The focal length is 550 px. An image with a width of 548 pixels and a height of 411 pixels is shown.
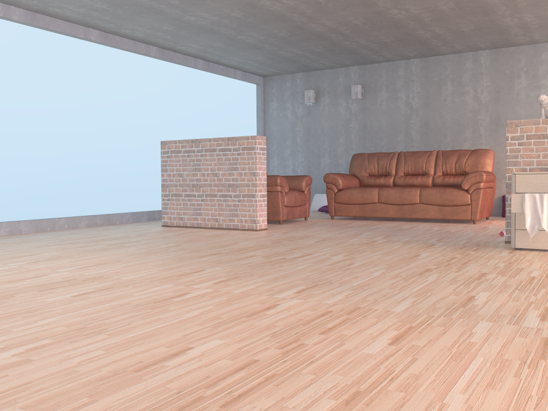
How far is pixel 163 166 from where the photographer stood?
6.82m

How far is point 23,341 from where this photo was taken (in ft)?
6.56

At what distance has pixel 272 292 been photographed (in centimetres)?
282

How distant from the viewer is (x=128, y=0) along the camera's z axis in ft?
19.2

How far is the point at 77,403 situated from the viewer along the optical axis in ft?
4.72

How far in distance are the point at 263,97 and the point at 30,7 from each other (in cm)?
491

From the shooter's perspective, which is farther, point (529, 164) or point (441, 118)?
point (441, 118)

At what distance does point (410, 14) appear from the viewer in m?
6.39

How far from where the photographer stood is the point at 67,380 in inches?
63.5

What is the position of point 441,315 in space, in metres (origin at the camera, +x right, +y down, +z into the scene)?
(0.70, 0.46, 2.31)

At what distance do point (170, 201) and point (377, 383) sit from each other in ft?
18.0

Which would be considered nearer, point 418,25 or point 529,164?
point 529,164

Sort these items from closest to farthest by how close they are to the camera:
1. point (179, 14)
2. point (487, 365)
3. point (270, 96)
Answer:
point (487, 365)
point (179, 14)
point (270, 96)

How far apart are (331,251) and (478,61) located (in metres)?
5.34

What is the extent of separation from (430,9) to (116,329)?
5.42 meters

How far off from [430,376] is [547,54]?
7.56 meters

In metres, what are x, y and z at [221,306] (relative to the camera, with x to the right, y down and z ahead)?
(-0.24, 0.46, 2.53)

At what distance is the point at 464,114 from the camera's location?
8.44 m

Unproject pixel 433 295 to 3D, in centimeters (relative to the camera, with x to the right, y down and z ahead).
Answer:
(78, 44, 271)

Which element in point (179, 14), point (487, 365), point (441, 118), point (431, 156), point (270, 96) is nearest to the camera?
point (487, 365)

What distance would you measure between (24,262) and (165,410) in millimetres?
2972

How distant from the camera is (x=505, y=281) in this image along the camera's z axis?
3061 millimetres
